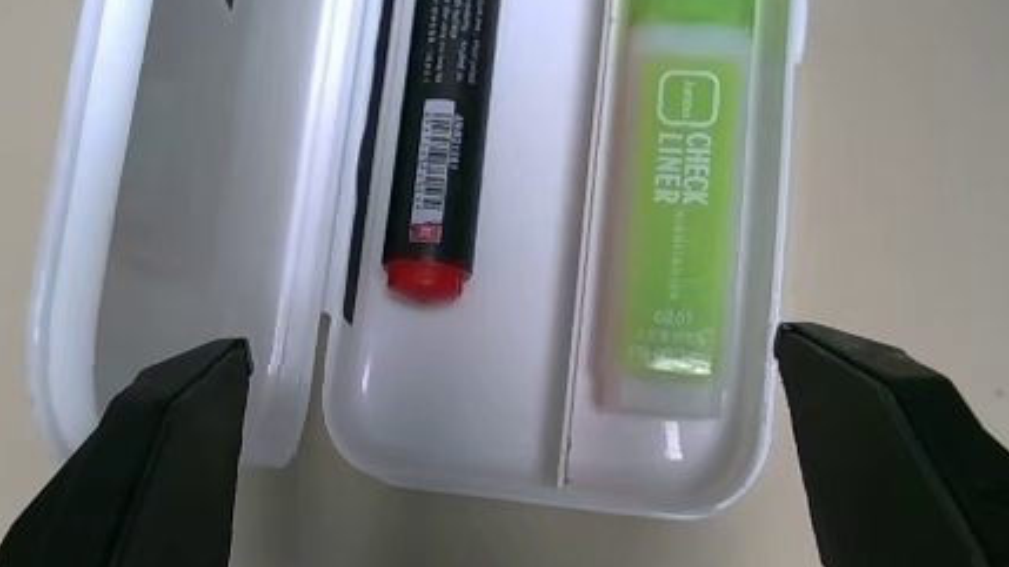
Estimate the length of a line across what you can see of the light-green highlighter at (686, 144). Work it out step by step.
Real size ≈ 2.5 cm
Edges: (614, 139), (743, 148)
Size in the image = √((743 - 614)² + (148 - 139)²) = 129 px
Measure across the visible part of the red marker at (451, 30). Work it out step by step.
Real size ≈ 1.7 cm
Edges: (413, 26), (495, 35)
Size in the image = √((495 - 413)² + (35 - 26)²) = 82 px
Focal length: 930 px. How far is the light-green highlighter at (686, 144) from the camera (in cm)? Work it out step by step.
Distance = focal length × real size / size in the image = 930 × 2.5 / 129 = 18.0 cm
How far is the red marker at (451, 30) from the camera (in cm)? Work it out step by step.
Distance = focal length × real size / size in the image = 930 × 1.7 / 82 = 19.3 cm
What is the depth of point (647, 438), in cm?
18.3
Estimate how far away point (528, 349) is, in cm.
18.9
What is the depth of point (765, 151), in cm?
18.8
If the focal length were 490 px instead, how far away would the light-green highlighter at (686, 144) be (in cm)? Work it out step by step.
Distance = focal length × real size / size in the image = 490 × 2.5 / 129 = 9.5 cm
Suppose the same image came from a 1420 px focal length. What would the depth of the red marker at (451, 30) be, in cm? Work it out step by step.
Distance = focal length × real size / size in the image = 1420 × 1.7 / 82 = 29.4 cm
